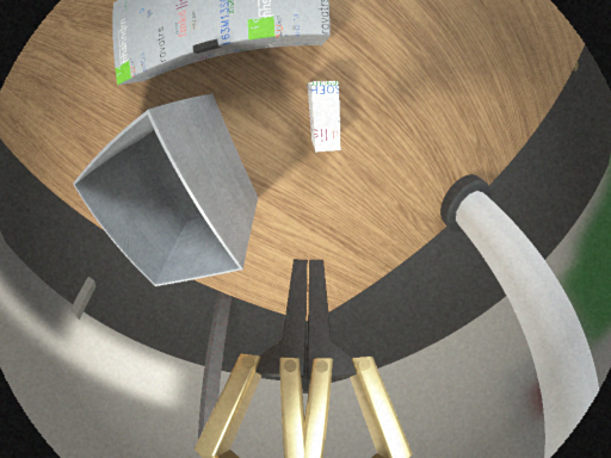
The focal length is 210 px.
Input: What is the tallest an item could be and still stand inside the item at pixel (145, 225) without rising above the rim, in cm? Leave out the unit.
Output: 10
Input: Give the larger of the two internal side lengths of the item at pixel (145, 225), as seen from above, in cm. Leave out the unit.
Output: 12
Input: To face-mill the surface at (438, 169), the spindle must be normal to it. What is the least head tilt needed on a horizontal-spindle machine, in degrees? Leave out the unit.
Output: 90
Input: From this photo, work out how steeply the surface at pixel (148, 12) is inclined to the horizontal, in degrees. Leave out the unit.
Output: 0
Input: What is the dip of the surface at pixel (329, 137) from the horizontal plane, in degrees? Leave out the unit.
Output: 0
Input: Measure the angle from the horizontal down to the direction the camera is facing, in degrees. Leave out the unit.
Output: 51
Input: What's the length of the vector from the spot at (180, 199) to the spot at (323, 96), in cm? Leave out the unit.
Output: 19
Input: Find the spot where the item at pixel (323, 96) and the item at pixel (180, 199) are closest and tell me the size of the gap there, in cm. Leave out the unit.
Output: 7
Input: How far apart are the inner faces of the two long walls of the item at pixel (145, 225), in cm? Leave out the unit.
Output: 10
